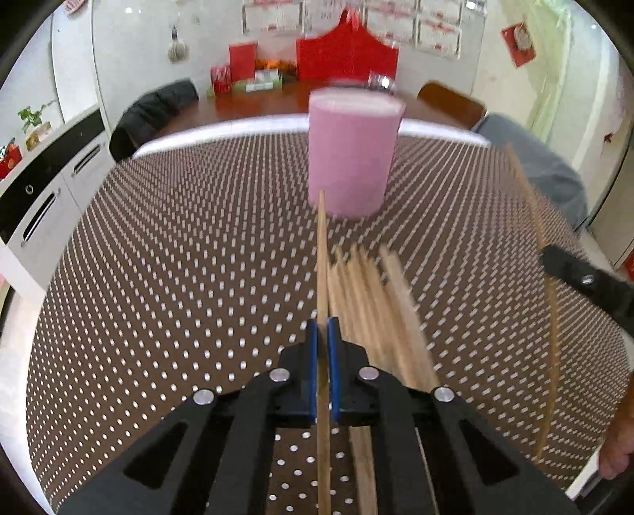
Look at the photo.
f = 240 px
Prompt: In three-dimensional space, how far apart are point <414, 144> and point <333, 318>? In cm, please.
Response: 37.9

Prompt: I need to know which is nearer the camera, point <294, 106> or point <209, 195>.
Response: point <209, 195>

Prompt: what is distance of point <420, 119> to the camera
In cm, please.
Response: 48.8

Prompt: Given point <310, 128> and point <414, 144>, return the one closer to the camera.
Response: point <310, 128>

